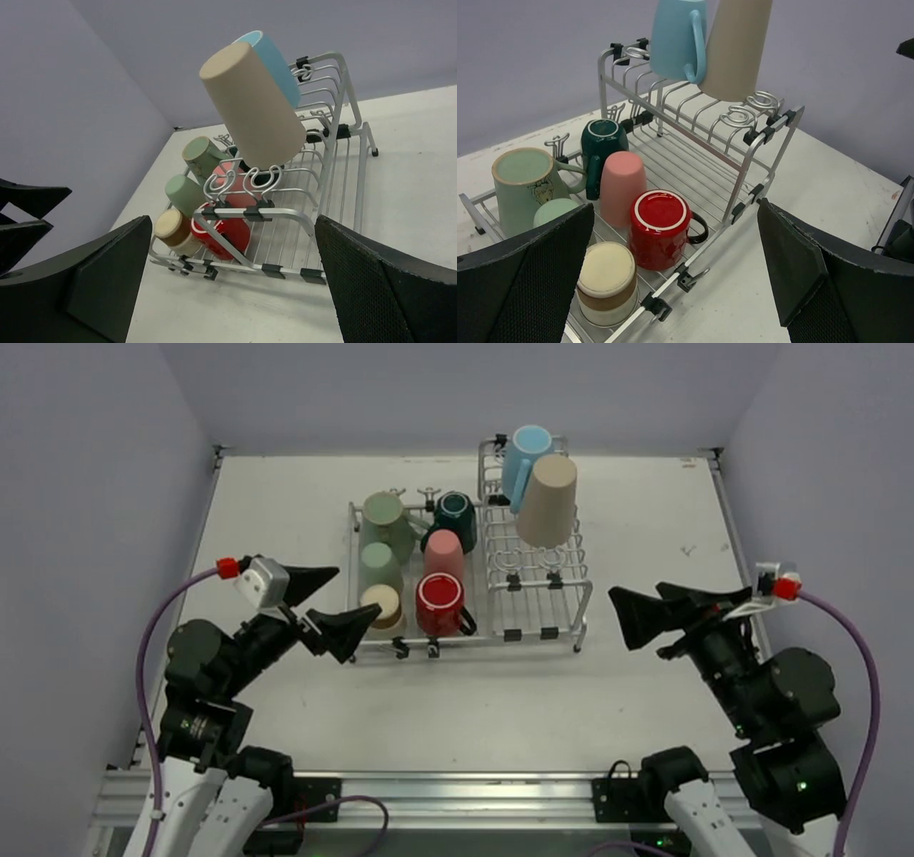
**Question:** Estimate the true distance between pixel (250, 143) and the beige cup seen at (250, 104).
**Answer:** 0.047 m

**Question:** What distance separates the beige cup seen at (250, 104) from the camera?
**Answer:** 0.281 m

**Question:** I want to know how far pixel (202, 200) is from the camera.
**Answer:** 0.594 m

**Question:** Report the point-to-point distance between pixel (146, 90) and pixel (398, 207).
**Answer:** 0.890 m

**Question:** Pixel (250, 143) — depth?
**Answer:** 0.313 m

